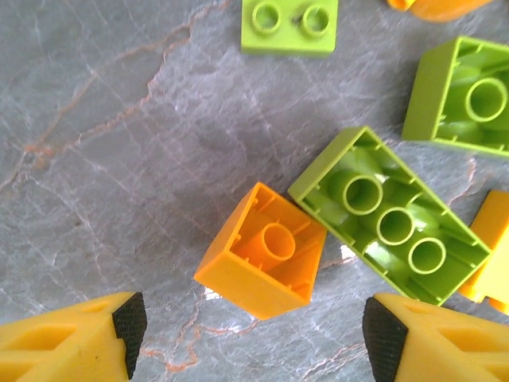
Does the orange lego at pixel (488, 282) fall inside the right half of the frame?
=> yes
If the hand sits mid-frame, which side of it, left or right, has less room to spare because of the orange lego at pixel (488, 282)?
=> right
